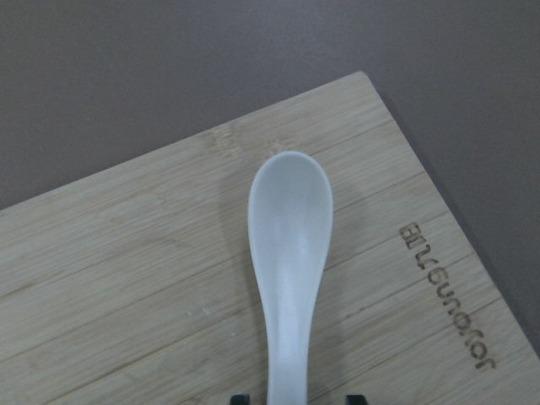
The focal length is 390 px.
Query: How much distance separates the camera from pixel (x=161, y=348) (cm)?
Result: 16.2
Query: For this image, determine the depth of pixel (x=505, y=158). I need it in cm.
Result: 21.6
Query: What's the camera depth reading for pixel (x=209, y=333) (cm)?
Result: 16.5
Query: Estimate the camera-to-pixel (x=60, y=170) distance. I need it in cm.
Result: 19.7
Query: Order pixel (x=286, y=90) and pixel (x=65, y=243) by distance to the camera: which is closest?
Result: pixel (x=65, y=243)
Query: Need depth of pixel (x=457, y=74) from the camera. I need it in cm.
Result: 23.0
